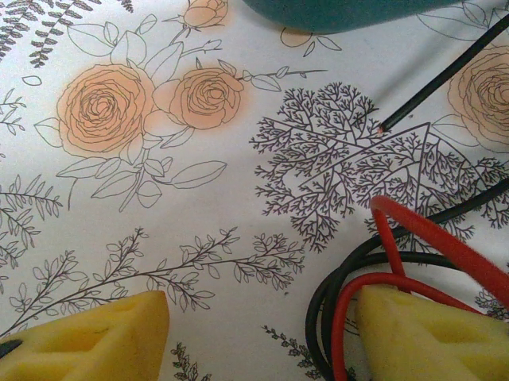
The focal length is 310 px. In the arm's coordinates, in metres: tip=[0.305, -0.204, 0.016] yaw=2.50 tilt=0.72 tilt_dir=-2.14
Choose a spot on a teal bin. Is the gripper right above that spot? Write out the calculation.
Teal bin: pixel (319, 16)
Going straight down, the gripper lands at: (263, 303)
Error right in the picture ~ 0.021 m
Error up in the picture ~ 0.092 m
Picture right, in the arm's axes = (cos(yaw), sin(yaw)) = (cos(2.50), sin(2.50)) = (-0.801, 0.598)
Picture up, in the arm's axes = (-sin(yaw), cos(yaw)) = (-0.598, -0.801)
Move = error right * picture right + error up * picture up = 0.021 * (-0.801, 0.598) + 0.092 * (-0.598, -0.801) = (-0.072, -0.061) m
Goal = tip + move = (0.305, -0.204) + (-0.072, -0.061) = (0.233, -0.265) m
Distance to move = sqrt((-0.072)**2 + (-0.061)**2) = 0.094 m
Lined up (within 0.02 m)? 0.094 >= 0.02, so no
